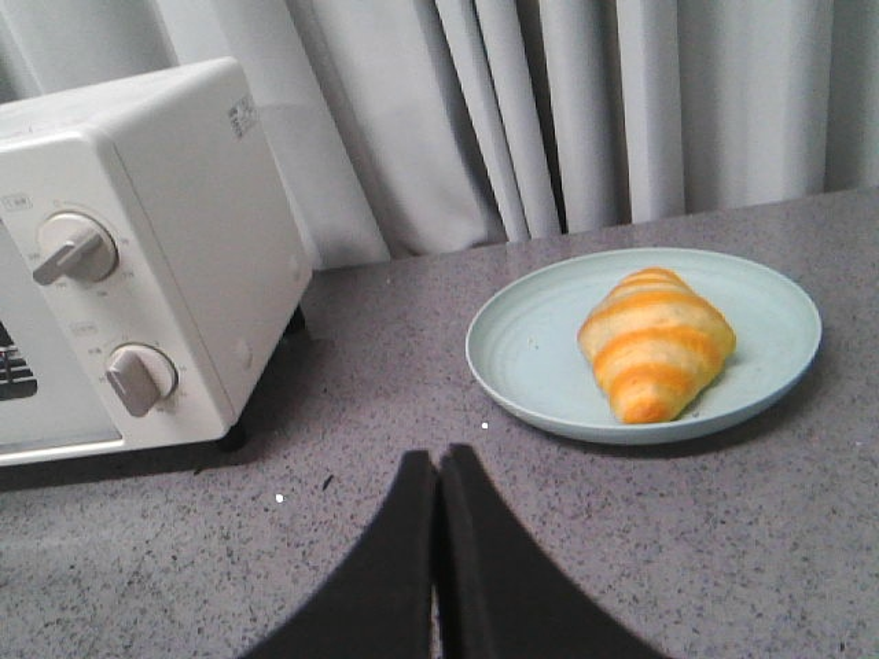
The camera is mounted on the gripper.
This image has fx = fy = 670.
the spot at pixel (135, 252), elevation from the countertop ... 14.7 cm
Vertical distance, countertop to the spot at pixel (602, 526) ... 0.0 cm
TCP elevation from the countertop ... 16.3 cm
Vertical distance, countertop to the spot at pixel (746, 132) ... 5.7 cm
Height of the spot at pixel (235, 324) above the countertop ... 7.5 cm
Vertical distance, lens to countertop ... 24.5 cm
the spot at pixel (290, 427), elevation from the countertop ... 0.0 cm
